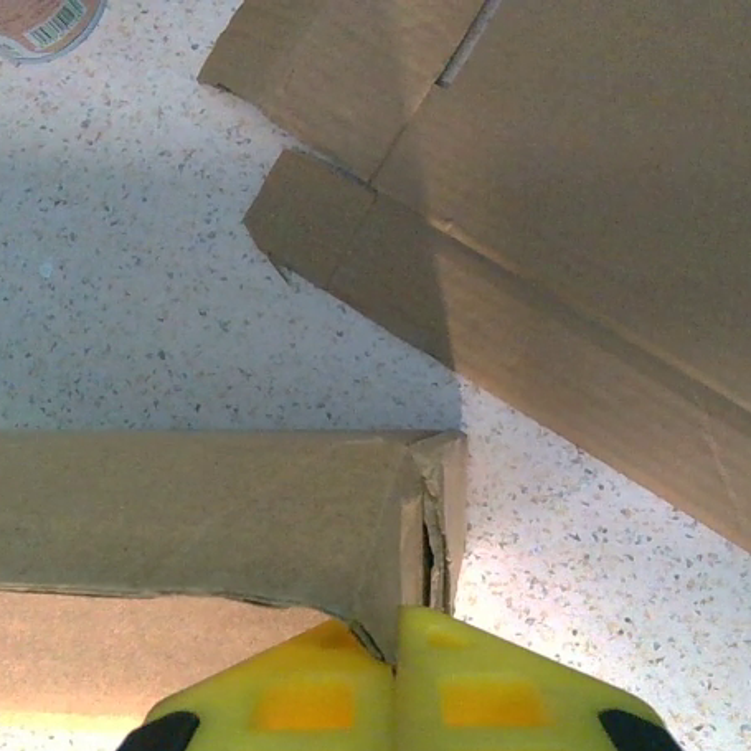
The small can at x=27, y=32 stays put; if you carried the cardboard at x=639, y=223 there, would you move it right or left across the image? Left.
In the image, which vertical direction moves the gripper toward the small can at x=27, y=32? Up.
Judging by the image, which way, down or up, should the small can at x=27, y=32 go to reach the cardboard at x=639, y=223? Down.
Does 10 cm of forward motion undershoot the cardboard at x=639, y=223, in terms of where the gripper's fingertips end up? Answer yes or no. Yes.
